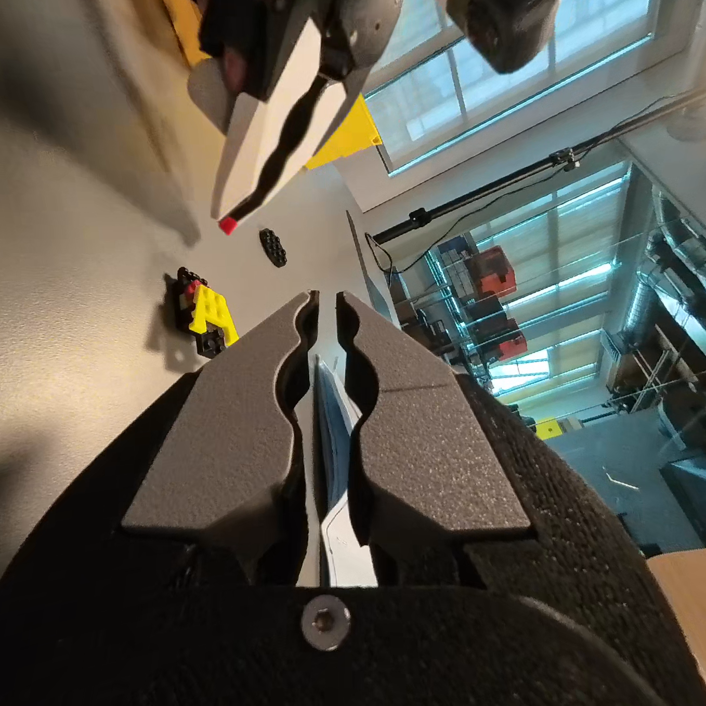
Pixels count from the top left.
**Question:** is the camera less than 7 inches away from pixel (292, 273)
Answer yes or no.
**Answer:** No

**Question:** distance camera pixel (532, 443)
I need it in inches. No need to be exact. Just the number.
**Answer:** 3

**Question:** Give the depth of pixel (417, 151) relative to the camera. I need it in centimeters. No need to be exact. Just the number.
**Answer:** 340

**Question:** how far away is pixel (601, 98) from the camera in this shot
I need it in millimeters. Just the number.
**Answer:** 3215

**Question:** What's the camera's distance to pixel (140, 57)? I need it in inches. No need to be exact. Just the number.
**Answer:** 9

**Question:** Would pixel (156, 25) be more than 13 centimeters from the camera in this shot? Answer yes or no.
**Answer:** Yes

